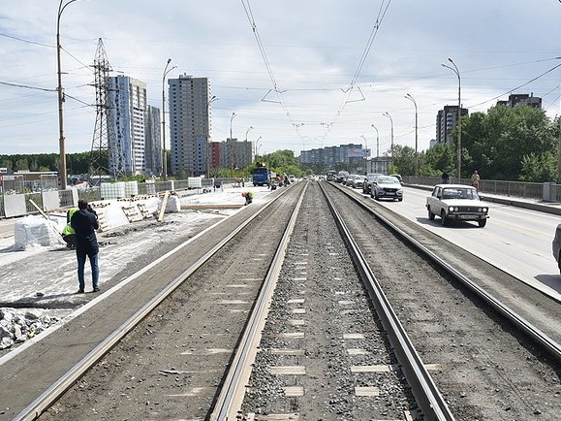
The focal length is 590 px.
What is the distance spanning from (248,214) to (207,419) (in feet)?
83.6

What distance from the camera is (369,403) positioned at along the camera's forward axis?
17.0 ft

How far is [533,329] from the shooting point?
23.5ft

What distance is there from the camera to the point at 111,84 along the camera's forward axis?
80.4 metres

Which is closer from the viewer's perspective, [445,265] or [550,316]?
[550,316]

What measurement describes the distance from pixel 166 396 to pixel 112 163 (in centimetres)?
6392

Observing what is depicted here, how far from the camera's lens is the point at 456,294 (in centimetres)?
977

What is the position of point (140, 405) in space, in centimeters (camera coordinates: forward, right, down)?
(531, -124, 174)

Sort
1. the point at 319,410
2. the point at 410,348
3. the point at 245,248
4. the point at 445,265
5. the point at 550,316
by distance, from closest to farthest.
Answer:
the point at 319,410 → the point at 410,348 → the point at 550,316 → the point at 445,265 → the point at 245,248

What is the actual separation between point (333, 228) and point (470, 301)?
12816 millimetres

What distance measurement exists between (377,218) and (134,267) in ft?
47.6

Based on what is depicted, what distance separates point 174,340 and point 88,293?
3851 mm

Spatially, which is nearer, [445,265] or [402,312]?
[402,312]

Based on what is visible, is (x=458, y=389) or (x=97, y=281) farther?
(x=97, y=281)

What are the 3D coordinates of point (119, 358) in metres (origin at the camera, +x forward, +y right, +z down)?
(6.74, -1.81, 1.67)

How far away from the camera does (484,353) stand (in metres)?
6.49

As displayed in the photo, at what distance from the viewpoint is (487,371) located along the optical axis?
5.90 meters

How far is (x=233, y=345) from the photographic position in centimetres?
704

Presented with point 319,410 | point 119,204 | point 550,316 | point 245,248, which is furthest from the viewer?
point 119,204

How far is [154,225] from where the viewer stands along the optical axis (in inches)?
998

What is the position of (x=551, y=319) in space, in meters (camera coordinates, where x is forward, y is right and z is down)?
(7.87, 3.73, 1.50)

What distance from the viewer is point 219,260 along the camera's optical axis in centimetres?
1430

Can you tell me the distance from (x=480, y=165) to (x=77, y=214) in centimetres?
7097
